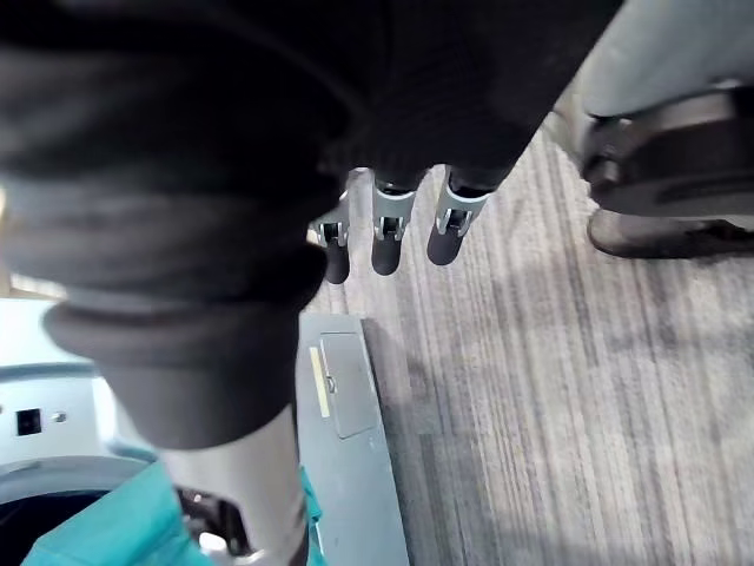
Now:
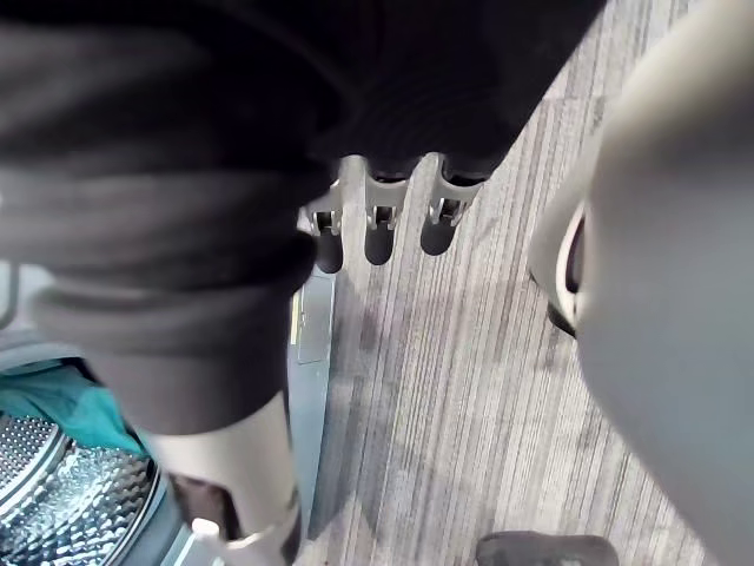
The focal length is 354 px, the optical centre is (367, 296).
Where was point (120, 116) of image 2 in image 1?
on the gripper
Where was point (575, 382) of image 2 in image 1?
[723, 359]
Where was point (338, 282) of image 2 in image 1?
[367, 333]
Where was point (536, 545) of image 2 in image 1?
out of view
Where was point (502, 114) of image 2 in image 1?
on the gripper
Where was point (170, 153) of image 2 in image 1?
on the gripper
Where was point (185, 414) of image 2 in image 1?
on the gripper
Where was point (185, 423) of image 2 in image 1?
on the gripper
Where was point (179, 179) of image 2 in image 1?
on the gripper
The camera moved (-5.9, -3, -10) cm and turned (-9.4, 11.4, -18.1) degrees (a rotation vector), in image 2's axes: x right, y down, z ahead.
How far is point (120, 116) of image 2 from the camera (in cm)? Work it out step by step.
Same point in image 1: it moves with the camera, so can't triangulate
Depth ≈ 3.7 cm
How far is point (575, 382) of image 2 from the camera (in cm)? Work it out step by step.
Same point in image 1: (723, 359)
Lens distortion: small
With the camera's turn undone = (723, 359) rotated by (9.4, -11.4, 18.1) degrees = (575, 375)
Shift in y = 375 - 382 = -7 px, too small to triangulate
Depth ≈ 52.2 cm
